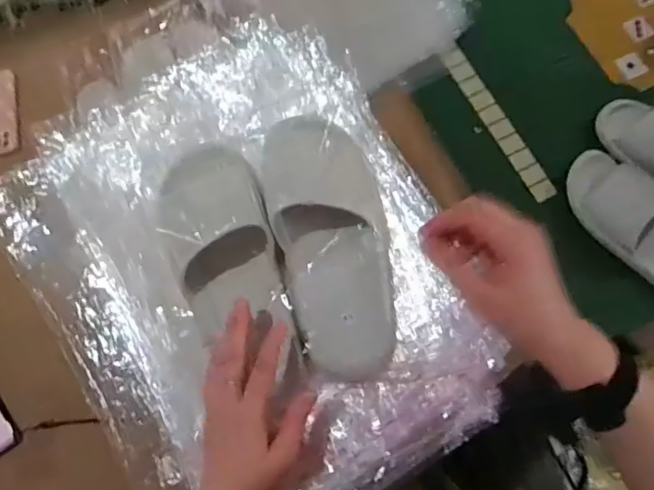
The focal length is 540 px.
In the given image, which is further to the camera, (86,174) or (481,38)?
(481,38)

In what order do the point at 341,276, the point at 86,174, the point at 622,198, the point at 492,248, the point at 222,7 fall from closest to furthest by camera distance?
the point at 492,248, the point at 341,276, the point at 86,174, the point at 622,198, the point at 222,7

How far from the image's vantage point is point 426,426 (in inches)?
20.62

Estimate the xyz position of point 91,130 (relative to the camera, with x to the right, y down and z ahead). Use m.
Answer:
(-0.260, -0.127, 0.595)

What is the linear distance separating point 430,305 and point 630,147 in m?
0.574

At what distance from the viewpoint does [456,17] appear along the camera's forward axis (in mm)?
943

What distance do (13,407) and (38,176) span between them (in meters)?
0.386

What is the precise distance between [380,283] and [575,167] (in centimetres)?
51.5

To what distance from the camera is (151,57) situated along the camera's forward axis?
0.888 meters

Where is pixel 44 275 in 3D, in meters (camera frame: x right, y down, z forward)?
(-0.313, 0.034, 0.595)

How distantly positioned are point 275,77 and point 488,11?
2.005 feet

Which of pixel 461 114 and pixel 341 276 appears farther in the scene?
pixel 461 114

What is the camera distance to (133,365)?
1.770ft

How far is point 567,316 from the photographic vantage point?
1.362 feet

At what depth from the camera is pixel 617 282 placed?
86.3 cm

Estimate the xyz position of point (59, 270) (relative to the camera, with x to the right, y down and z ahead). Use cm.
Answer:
(-29.5, 2.9, 59.5)

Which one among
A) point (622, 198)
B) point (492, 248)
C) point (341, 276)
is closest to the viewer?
point (492, 248)

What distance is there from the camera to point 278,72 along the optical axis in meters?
0.612

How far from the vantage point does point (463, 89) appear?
3.097 ft

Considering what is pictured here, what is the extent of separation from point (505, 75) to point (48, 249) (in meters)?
0.867

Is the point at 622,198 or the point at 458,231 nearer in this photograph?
the point at 458,231

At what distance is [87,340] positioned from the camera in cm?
55.9

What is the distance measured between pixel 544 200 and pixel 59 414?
0.837m
